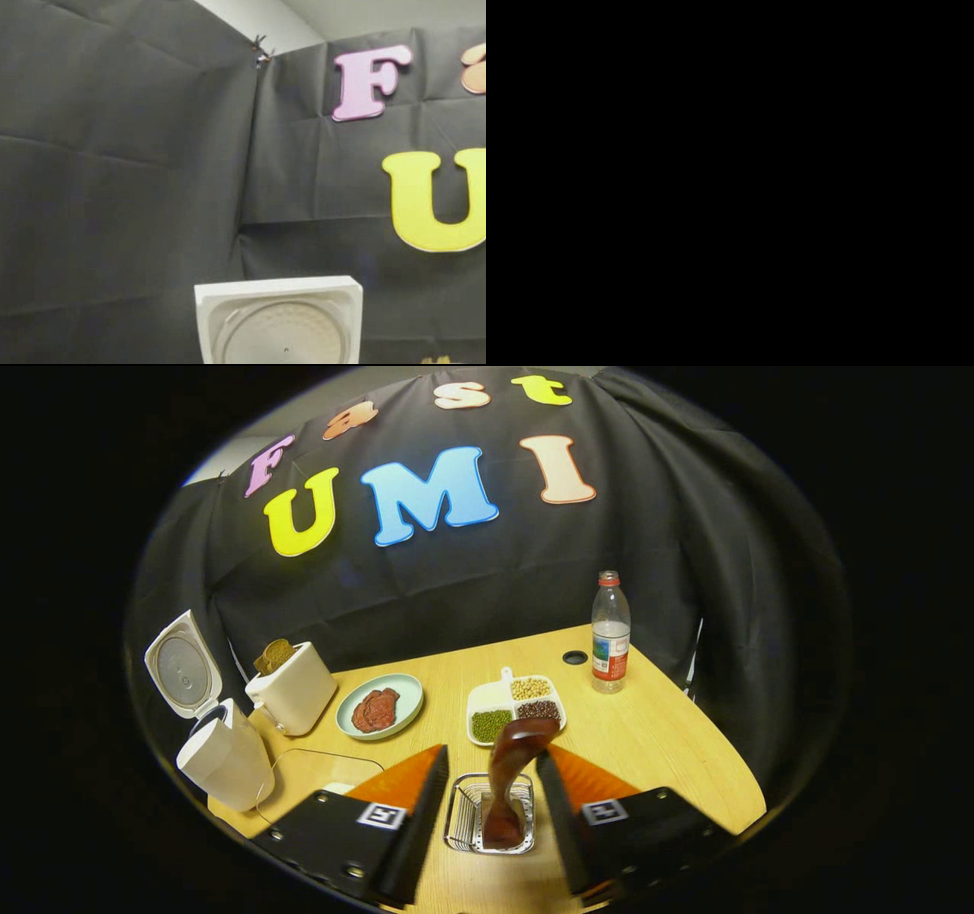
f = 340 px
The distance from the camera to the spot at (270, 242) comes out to 111.3 centimeters.
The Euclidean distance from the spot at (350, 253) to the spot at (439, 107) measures 59.7 centimeters.
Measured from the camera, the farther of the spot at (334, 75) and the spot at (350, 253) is the spot at (334, 75).
